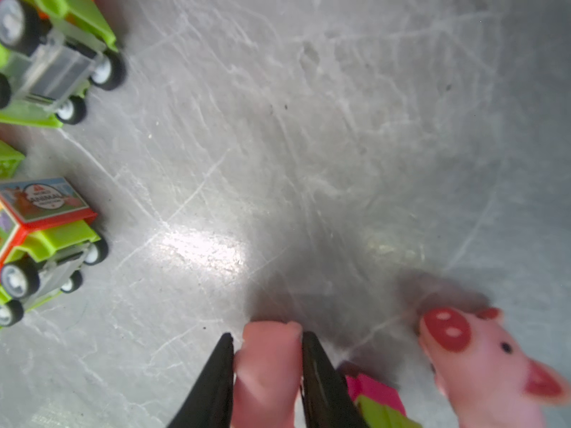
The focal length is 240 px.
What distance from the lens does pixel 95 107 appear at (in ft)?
0.30

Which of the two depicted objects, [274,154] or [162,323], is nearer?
[274,154]

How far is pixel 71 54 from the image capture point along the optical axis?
6.9 centimetres

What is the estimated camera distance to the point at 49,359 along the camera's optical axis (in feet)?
0.42

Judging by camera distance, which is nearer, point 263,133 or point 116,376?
point 263,133

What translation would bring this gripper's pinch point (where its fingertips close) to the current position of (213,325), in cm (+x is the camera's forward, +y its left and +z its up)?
(1.7, 2.8, 0.0)

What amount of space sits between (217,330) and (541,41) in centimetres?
15.4

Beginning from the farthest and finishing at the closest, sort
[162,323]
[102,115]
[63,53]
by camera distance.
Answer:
[162,323]
[102,115]
[63,53]

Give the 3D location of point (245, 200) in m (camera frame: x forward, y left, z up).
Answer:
(0.097, 0.017, 0.005)

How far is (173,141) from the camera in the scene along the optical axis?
9.2 centimetres

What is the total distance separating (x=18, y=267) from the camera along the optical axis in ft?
0.25

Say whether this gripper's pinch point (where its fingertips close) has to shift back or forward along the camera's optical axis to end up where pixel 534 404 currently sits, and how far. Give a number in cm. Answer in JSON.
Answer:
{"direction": "back", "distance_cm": 2.1}

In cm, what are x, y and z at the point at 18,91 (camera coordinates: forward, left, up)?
(6.8, 8.4, 3.6)

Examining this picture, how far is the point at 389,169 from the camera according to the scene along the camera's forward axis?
0.296ft

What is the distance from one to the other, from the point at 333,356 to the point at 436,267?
2.22 inches

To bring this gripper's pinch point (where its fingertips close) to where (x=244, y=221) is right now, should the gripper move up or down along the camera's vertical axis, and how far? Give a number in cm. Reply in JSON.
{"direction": "up", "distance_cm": 4.6}

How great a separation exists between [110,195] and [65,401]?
4.99 inches

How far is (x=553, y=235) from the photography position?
0.09 metres

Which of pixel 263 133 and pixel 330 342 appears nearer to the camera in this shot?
pixel 263 133

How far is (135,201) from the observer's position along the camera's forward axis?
0.10 meters

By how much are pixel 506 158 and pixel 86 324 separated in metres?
0.20

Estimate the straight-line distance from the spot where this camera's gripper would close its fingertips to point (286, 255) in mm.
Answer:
34

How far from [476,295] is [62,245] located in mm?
159

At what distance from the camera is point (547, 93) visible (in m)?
0.08

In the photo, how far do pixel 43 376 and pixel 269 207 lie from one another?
0.16 meters

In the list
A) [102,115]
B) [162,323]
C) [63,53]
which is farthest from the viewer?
[162,323]

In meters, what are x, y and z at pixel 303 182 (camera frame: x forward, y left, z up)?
(0.093, -0.007, 0.011)
